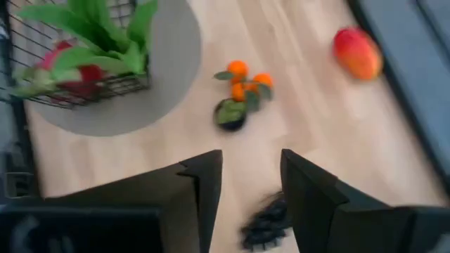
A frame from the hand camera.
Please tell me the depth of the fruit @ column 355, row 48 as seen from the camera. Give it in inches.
That's 17.3 inches.
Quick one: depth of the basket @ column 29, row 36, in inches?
It's roughly 18.7 inches from the lens.
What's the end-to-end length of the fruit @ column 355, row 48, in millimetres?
Roughly 115 millimetres.
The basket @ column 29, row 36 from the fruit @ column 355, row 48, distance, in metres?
They're about 0.666 metres apart.
